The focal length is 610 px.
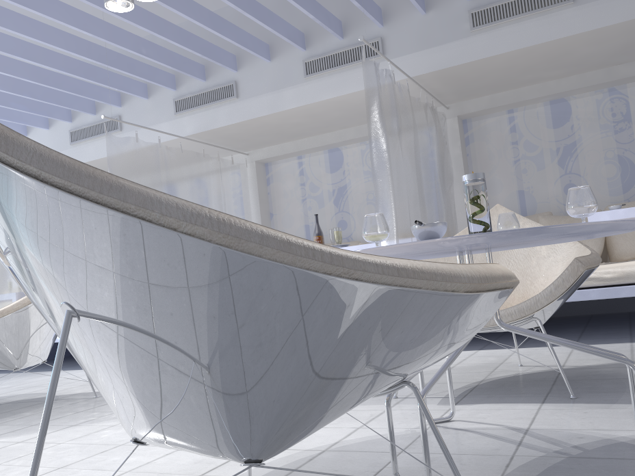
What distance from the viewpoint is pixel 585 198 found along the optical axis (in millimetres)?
1355

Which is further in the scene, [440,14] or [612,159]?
[612,159]

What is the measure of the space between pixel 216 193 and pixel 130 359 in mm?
5200

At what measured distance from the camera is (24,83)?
552 centimetres

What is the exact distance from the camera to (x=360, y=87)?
490 cm

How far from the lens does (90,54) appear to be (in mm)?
4853

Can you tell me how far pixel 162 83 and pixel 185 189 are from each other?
3.28 feet

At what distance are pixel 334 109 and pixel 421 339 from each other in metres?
4.63

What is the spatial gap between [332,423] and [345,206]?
4.32m

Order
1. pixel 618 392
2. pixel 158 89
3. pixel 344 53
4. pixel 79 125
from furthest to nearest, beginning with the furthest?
pixel 79 125 > pixel 158 89 > pixel 344 53 > pixel 618 392

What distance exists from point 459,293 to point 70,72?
501cm

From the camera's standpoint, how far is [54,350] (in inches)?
260

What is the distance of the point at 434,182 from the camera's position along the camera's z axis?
187 inches

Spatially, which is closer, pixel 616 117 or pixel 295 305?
pixel 295 305

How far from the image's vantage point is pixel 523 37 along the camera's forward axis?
4.33 meters

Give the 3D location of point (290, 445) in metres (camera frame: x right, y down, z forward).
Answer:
(-0.04, 0.32, 0.92)

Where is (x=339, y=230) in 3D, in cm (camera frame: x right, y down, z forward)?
(18, -6, 497)

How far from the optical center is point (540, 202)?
539cm

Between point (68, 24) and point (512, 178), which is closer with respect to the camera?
point (68, 24)

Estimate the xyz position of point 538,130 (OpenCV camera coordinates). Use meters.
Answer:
(1.97, -0.96, 5.41)

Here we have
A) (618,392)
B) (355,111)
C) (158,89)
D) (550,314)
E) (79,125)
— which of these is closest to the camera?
(618,392)

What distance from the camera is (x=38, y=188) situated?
78cm

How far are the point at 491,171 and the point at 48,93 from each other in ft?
13.8
